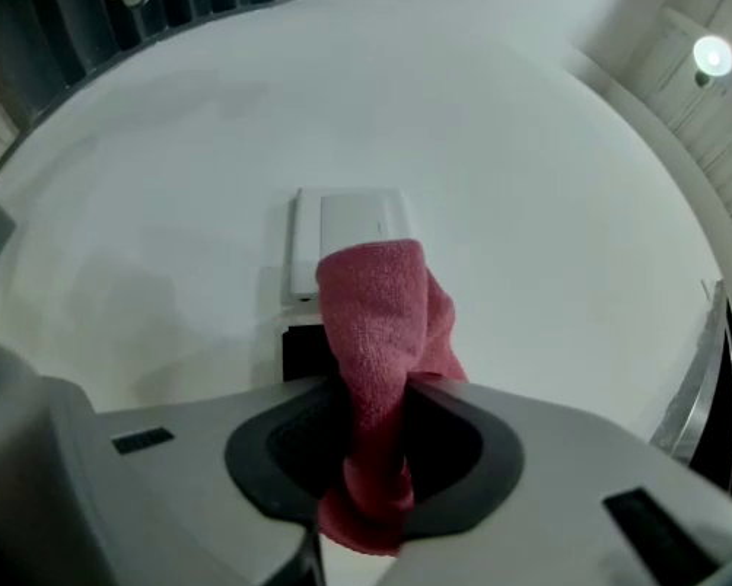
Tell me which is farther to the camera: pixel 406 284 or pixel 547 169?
pixel 547 169

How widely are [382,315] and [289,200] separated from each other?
0.405 feet

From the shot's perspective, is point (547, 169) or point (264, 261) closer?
point (264, 261)

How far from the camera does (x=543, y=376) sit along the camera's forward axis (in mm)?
136

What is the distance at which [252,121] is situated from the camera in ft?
0.609

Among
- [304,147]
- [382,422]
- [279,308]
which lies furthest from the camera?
[304,147]

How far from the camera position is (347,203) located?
0.153 m

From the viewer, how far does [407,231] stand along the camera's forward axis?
152 mm

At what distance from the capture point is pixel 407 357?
0.325 feet

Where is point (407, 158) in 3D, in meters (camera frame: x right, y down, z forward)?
(0.041, -0.132, 0.188)

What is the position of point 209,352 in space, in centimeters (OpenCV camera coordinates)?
(-9.6, 3.9, 12.1)

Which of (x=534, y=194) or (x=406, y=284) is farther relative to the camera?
(x=534, y=194)

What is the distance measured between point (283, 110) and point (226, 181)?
126 mm

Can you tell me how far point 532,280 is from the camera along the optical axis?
0.526 ft

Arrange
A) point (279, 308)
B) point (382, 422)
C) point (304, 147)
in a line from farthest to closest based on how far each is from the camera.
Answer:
point (304, 147), point (279, 308), point (382, 422)

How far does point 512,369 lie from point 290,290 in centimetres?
15.9

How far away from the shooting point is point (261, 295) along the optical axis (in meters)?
0.135

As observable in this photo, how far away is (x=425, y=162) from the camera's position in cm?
18.8

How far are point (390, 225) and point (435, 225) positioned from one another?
0.136 feet

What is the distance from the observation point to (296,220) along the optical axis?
5.76 inches

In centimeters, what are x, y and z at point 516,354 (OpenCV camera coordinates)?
(10.8, 4.8, 14.0)

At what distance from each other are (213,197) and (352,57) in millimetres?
386

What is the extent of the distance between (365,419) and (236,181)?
7.76 inches
